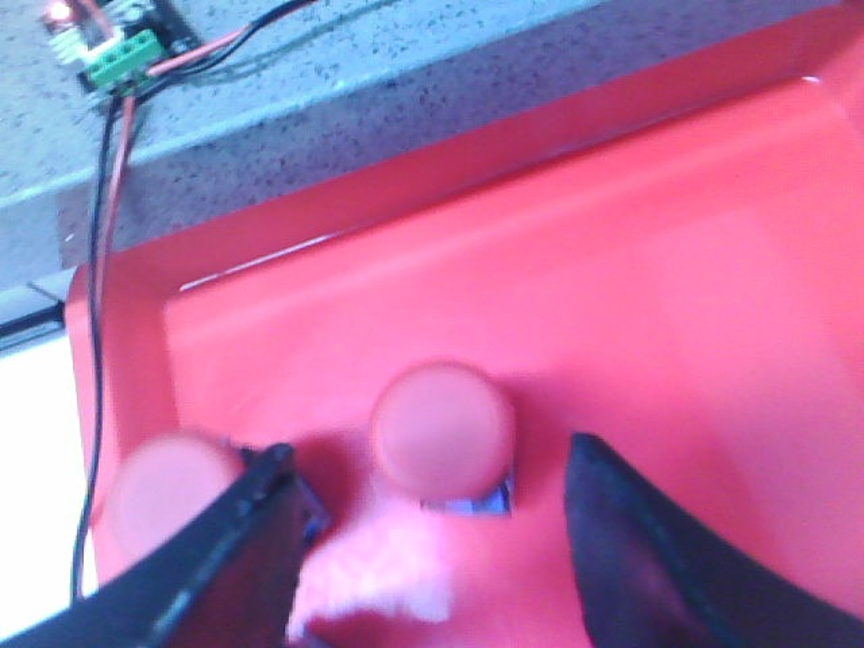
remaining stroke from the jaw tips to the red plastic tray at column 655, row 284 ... 14.1cm
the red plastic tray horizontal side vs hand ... right
